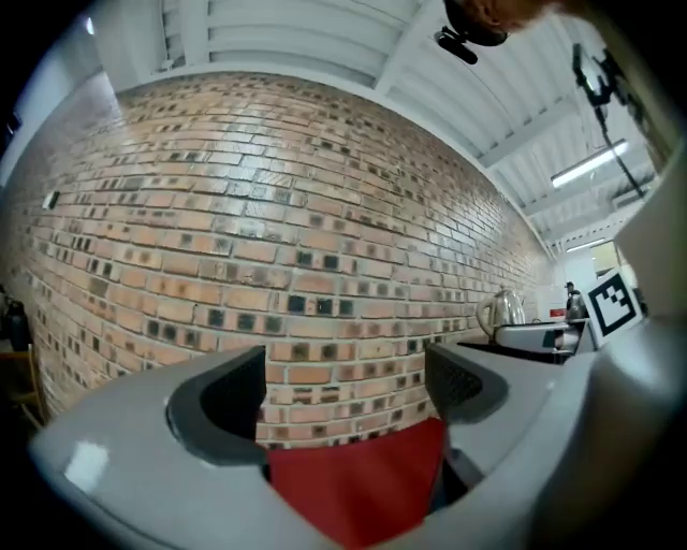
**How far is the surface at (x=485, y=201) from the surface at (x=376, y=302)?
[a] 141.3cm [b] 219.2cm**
a

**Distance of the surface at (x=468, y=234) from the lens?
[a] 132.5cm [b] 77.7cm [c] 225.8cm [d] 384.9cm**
b

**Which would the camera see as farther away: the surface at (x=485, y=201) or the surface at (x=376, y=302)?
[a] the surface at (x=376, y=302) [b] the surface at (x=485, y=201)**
b

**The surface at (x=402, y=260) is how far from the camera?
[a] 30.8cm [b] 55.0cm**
b

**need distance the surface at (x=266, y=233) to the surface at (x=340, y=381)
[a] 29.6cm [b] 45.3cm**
b

